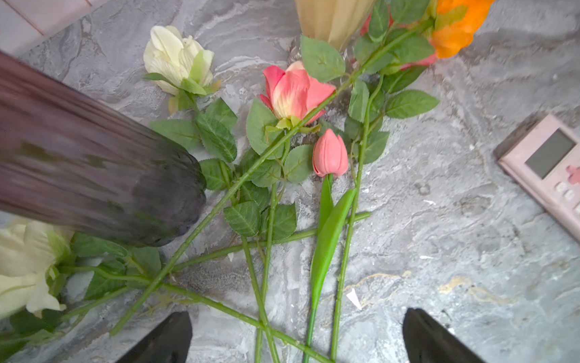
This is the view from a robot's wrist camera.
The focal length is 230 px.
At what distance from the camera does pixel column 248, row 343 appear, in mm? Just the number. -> 214
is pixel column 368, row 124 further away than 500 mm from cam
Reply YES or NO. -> NO
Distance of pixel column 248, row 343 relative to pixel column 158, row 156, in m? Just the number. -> 0.177
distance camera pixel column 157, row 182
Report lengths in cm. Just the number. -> 17.4
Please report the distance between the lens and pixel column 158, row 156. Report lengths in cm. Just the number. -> 17.6
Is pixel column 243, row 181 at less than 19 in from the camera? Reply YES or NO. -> YES
